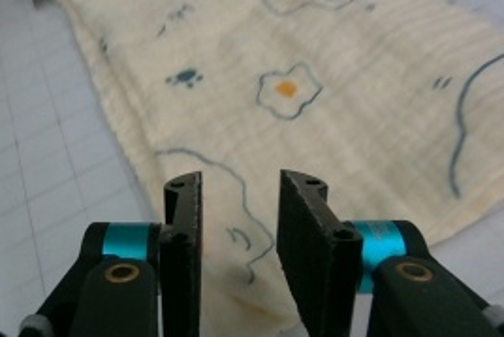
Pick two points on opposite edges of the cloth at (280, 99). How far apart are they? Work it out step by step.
Physical size ≈ 15.7 cm
Edges: (134, 166), (468, 15)
Size in pixels = √((468 - 134)² + (166 - 15)²) = 367 px
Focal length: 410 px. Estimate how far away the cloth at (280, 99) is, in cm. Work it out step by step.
Distance = focal length · physical size / size in pixels = 410 · 15.7 / 367 = 17.5 cm
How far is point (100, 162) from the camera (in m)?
0.180
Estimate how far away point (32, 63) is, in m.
0.238
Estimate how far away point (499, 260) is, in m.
0.119
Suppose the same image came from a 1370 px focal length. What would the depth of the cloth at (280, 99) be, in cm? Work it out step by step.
Distance = focal length · physical size / size in pixels = 1370 · 15.7 / 367 = 58.6 cm
